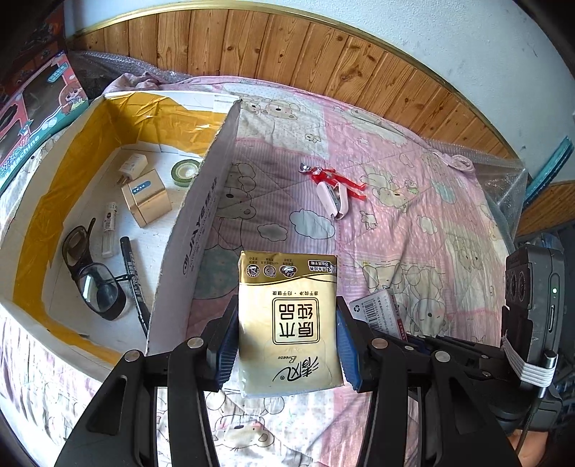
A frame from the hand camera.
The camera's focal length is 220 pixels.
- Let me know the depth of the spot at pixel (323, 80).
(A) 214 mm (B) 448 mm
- (B)
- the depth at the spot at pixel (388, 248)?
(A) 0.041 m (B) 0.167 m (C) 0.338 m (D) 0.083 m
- (C)
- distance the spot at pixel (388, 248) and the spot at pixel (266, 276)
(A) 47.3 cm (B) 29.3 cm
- (B)
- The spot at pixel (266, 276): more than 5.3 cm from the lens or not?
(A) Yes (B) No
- (A)
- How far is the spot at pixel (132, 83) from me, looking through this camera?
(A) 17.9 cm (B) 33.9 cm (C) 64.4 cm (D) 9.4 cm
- (B)
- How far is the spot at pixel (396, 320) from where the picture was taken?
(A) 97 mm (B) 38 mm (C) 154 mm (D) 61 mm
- (C)
